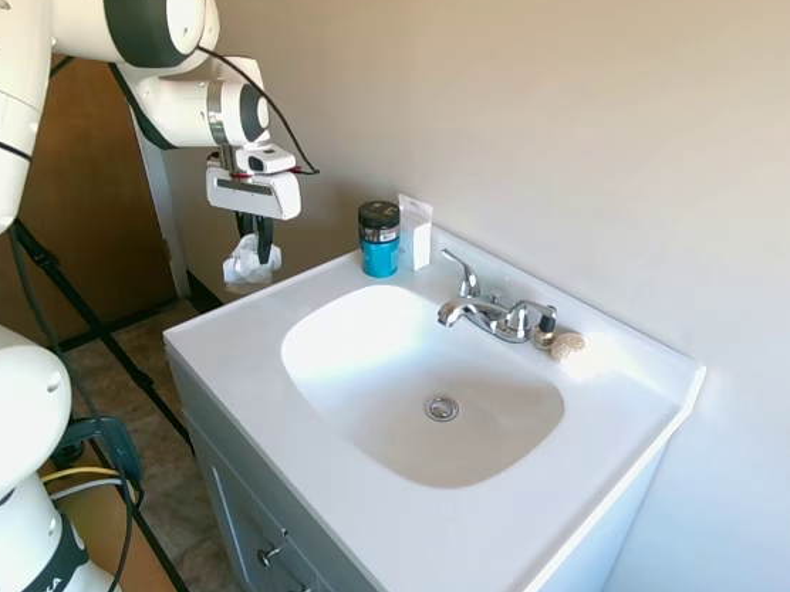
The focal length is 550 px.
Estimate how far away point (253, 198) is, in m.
0.949
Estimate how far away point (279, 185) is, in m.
0.899
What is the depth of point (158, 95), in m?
0.764
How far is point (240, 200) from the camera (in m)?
0.969
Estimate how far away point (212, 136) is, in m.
0.809
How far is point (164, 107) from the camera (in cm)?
78.0
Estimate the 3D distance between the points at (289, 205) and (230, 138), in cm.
14.7
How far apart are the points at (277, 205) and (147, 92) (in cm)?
26.2
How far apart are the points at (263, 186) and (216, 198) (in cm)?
12.8
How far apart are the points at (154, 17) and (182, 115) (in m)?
0.404
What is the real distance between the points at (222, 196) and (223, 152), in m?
0.106
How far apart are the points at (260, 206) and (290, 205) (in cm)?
6.2
